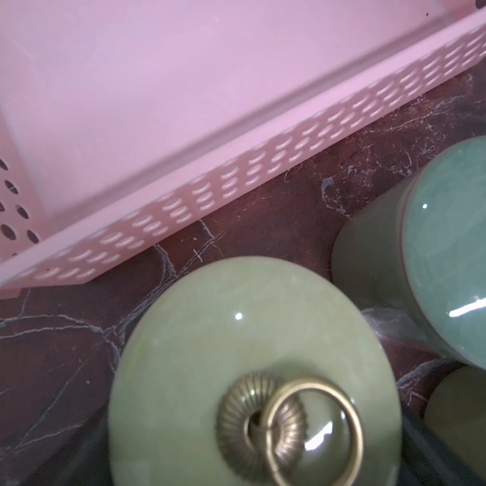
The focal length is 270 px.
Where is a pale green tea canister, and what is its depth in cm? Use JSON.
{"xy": [256, 392], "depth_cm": 6.4}
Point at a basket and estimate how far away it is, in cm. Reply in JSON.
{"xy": [107, 117], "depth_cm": 18.0}
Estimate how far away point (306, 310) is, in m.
0.074
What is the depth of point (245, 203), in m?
0.179
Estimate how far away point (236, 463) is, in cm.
6.3
